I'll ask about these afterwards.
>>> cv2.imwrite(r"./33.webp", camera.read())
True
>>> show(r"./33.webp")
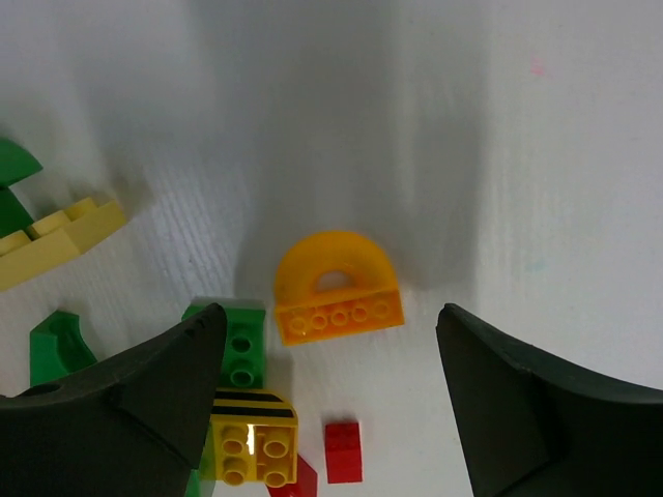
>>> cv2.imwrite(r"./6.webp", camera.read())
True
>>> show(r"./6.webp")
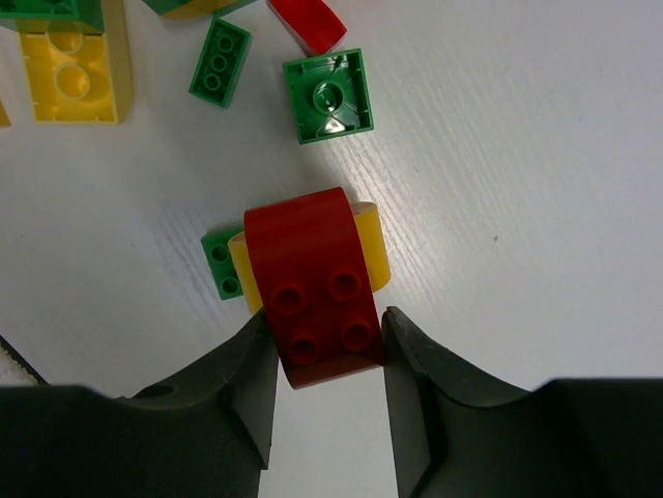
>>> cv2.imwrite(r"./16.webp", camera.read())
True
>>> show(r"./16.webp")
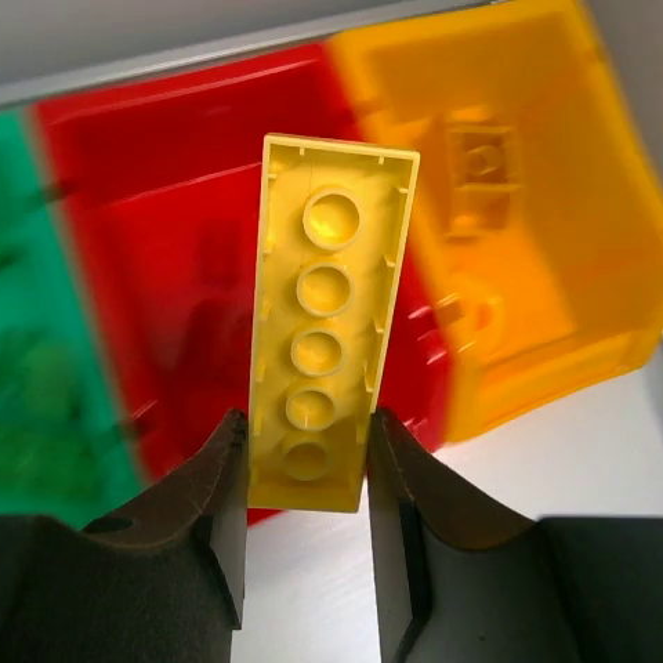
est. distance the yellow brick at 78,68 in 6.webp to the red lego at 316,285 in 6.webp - 5 inches
